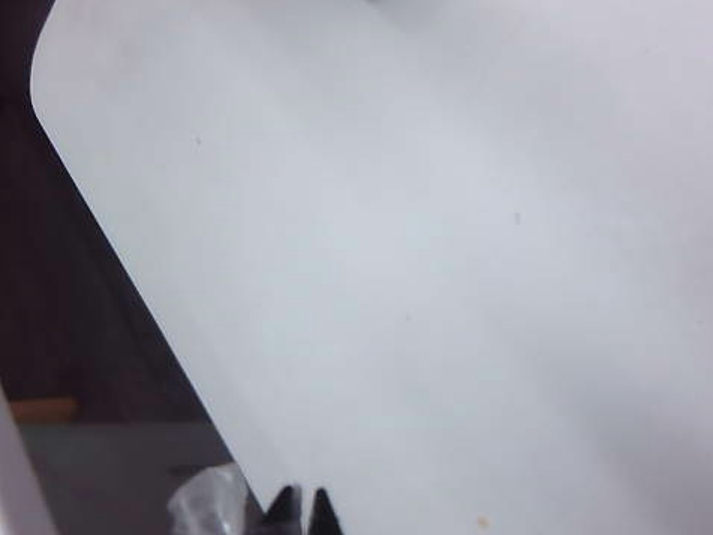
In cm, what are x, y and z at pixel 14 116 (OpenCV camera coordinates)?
(-99.6, -44.1, 199.0)

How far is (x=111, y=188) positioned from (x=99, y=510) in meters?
0.189

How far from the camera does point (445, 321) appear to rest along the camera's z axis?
0.881ft

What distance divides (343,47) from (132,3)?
7.19 inches

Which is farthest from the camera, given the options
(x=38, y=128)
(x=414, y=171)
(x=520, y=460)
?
(x=38, y=128)

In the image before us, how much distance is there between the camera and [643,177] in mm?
227

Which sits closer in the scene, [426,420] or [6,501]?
[426,420]

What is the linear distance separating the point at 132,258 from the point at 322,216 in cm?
14.4

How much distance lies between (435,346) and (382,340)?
0.025 meters

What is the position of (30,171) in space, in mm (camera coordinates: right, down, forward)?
(-903, -267, 1901)

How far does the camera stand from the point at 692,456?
0.213 meters

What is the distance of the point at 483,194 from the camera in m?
0.262

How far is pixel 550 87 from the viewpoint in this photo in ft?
0.816

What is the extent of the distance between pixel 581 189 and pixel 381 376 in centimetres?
11.1

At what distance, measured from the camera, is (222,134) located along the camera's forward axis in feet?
1.177

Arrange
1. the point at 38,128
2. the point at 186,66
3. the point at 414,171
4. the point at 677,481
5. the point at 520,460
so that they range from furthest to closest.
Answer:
1. the point at 38,128
2. the point at 186,66
3. the point at 414,171
4. the point at 520,460
5. the point at 677,481

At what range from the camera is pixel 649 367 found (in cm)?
22.2

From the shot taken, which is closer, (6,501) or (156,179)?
(6,501)

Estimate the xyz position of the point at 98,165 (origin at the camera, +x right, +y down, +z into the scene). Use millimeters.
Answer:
(-162, -64, 428)

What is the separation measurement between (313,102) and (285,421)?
14.9 centimetres

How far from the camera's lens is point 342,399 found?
0.973 ft

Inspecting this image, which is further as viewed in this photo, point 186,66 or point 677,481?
point 186,66

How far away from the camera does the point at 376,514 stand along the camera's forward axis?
281mm
